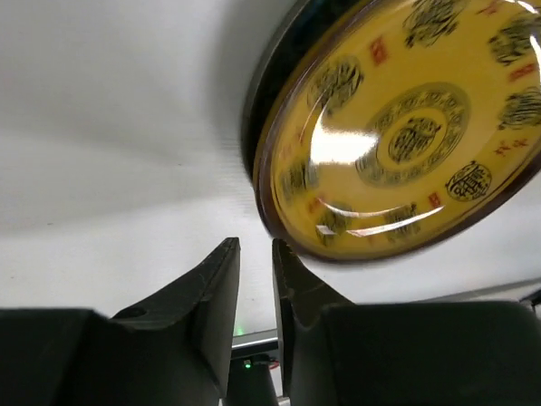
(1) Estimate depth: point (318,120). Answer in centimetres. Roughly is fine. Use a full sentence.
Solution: Point (318,120) lies at roughly 13 cm from the camera.
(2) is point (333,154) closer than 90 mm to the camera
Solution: No.
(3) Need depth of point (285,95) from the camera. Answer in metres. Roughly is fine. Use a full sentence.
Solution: Seen from the camera, point (285,95) lies at a depth of 0.11 m.
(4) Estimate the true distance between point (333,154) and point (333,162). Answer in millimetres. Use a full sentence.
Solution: As the crow flies, point (333,154) to point (333,162) is 4 mm.
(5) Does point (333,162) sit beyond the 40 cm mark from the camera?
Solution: No.
